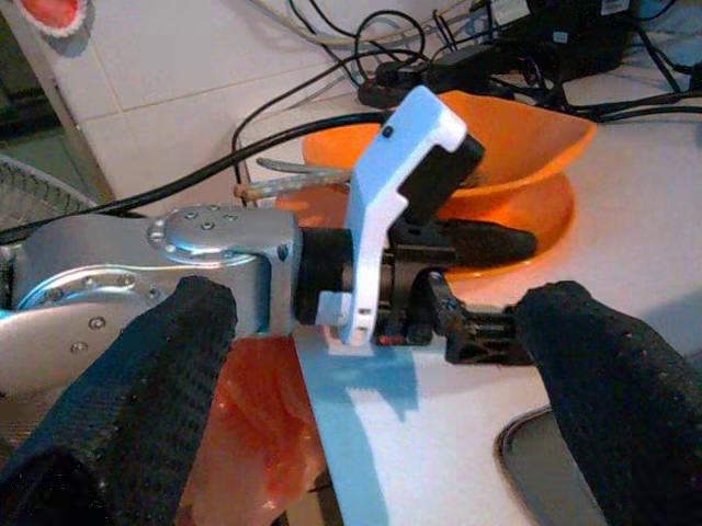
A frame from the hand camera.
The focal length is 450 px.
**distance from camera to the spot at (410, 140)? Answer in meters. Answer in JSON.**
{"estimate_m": 0.162}

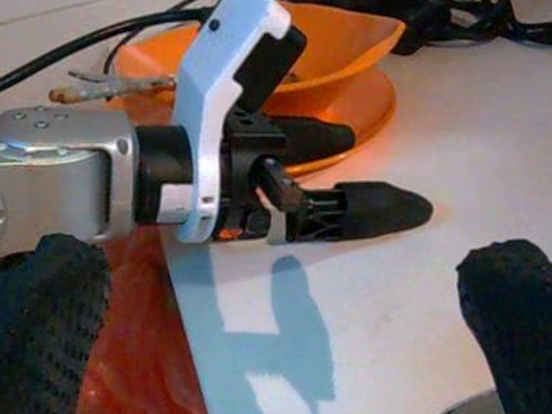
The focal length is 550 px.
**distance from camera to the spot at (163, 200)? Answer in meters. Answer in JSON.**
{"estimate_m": 0.229}

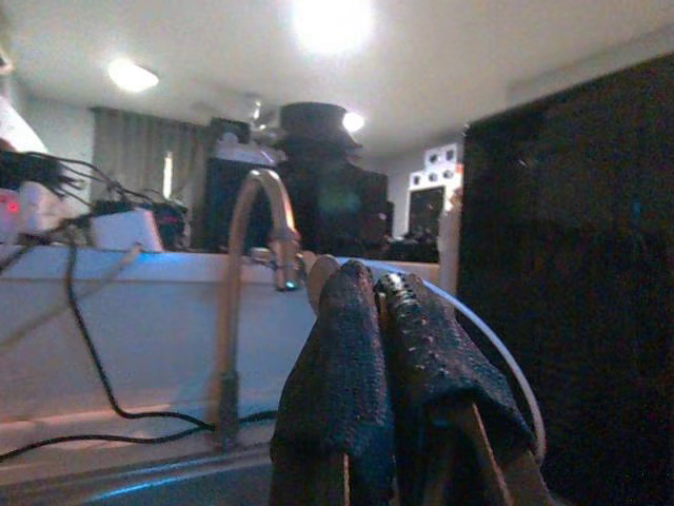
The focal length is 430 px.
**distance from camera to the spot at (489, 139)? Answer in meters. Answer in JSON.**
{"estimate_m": 0.546}

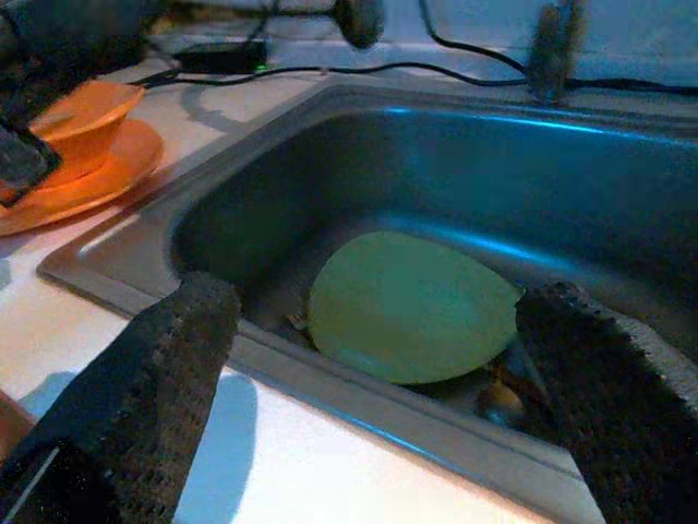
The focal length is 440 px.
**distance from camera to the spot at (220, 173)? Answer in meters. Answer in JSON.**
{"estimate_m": 0.396}

